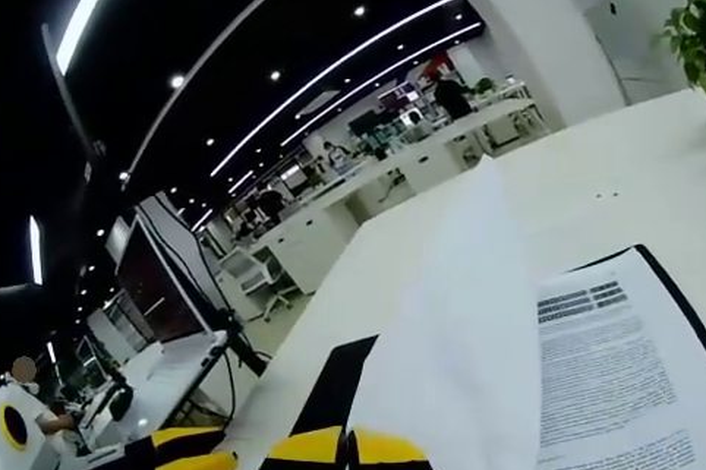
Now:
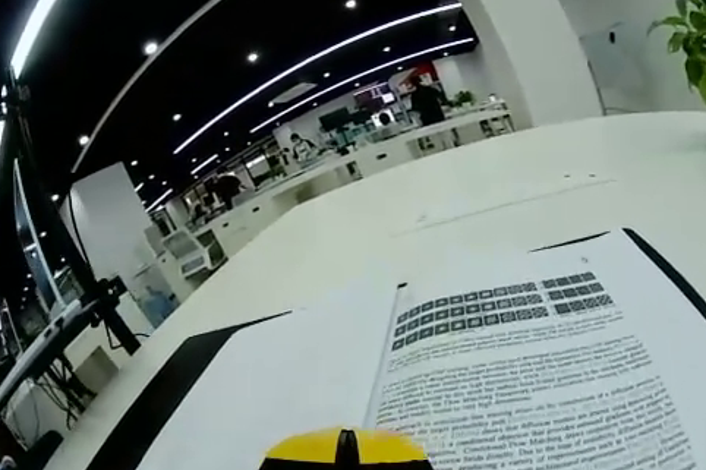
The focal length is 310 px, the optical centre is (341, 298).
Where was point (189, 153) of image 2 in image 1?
[225, 173]
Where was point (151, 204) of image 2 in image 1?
[193, 226]
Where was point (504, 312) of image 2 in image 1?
[567, 310]
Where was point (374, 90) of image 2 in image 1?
[398, 90]
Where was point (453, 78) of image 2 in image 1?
[469, 64]
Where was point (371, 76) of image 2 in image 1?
[389, 75]
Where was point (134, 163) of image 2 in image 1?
[173, 190]
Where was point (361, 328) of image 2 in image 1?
[487, 327]
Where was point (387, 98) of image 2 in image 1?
[412, 97]
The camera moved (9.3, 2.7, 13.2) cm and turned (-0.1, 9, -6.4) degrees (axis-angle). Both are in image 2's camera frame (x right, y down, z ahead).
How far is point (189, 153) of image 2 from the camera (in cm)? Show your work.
Same point in image 1: (225, 173)
Lens distortion: too large to triangulate
Estimated depth ≈ 518.1 cm
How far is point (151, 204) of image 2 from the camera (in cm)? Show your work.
Same point in image 1: (193, 226)
Lens distortion: too large to triangulate
Estimated depth ≈ 503.5 cm
